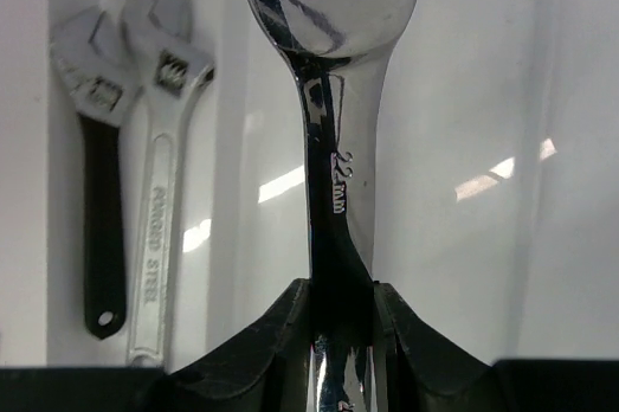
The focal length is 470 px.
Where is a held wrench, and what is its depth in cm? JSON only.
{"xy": [331, 158], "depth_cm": 12.3}
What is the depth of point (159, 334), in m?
0.285
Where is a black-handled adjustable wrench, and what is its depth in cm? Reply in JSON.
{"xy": [101, 217], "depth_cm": 28.2}
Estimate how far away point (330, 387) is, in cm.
13.9
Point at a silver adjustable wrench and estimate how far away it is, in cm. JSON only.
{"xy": [158, 242], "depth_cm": 28.2}
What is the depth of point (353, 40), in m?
0.114
